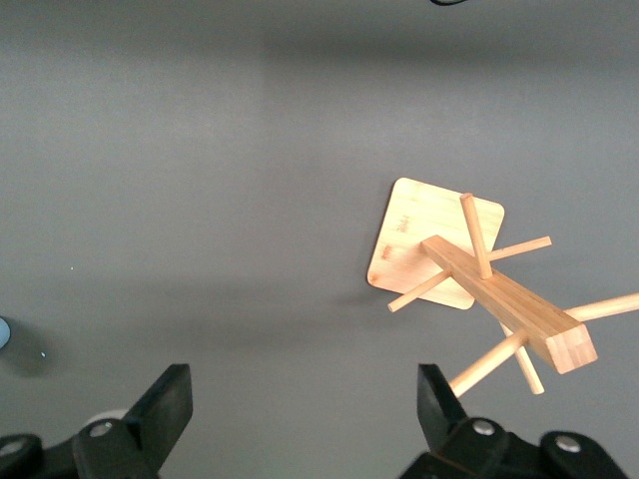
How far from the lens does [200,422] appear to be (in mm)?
618

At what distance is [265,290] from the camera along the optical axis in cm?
58.2

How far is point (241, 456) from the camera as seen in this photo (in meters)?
0.626

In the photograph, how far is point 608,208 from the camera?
0.551 metres

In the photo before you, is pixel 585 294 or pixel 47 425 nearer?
pixel 585 294

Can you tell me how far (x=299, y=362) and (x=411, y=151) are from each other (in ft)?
1.179

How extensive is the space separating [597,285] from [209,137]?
2.001ft

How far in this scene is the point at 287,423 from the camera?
24.24 inches

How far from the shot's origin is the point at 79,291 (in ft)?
1.928

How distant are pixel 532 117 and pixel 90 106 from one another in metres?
0.623

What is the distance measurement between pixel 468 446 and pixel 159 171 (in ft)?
1.824

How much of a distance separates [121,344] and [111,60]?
0.421m

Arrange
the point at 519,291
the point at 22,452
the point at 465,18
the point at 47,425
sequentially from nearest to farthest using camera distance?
1. the point at 22,452
2. the point at 519,291
3. the point at 465,18
4. the point at 47,425

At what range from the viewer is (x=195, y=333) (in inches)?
23.42

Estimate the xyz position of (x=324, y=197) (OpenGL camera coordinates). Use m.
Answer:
(0.004, 0.063, -0.558)

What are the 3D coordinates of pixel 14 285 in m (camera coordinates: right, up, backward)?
(-0.473, -0.069, -0.588)

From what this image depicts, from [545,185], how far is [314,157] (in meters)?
0.333

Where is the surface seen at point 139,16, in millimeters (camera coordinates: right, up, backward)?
(-251, 308, -524)

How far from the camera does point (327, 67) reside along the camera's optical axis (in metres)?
0.529

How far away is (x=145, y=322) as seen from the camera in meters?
0.593

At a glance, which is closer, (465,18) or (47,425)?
(465,18)

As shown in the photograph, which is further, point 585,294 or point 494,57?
point 585,294

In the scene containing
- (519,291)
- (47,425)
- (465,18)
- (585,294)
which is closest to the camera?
(519,291)
